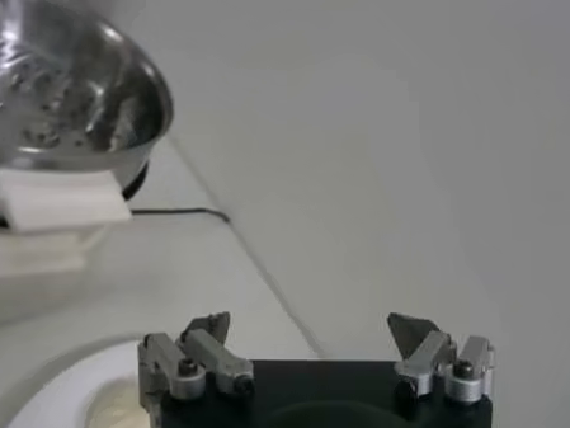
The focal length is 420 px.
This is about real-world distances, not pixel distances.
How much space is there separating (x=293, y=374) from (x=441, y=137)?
411 mm

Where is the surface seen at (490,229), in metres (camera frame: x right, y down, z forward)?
(0.230, 0.017, 0.464)

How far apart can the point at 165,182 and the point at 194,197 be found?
0.053 m

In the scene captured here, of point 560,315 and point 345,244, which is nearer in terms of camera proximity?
point 560,315

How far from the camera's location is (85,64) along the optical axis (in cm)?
46.9

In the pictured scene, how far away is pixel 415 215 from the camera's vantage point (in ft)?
1.696

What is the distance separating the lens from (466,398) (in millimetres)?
144

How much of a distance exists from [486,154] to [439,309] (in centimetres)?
18.9

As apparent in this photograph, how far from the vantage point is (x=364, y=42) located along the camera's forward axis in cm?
55.5

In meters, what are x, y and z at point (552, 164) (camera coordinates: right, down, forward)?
(0.275, -0.051, 0.426)

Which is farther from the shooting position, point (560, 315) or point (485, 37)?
point (485, 37)

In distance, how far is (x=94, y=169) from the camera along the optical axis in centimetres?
30.8

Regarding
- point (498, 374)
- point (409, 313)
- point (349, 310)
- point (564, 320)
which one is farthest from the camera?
point (349, 310)

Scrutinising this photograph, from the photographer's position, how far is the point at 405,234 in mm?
526

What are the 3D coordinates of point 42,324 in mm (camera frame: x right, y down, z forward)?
(-237, 108, 410)

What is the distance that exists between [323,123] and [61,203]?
39.5 centimetres

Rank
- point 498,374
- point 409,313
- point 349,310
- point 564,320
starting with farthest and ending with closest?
1. point 349,310
2. point 409,313
3. point 498,374
4. point 564,320

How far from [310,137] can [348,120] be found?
6.5 centimetres

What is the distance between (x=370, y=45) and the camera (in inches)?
21.66

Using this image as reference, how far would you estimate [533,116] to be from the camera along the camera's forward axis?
1.431 ft

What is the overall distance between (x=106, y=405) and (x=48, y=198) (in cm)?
19.5

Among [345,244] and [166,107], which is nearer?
[166,107]

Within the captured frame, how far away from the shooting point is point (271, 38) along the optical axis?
651 millimetres
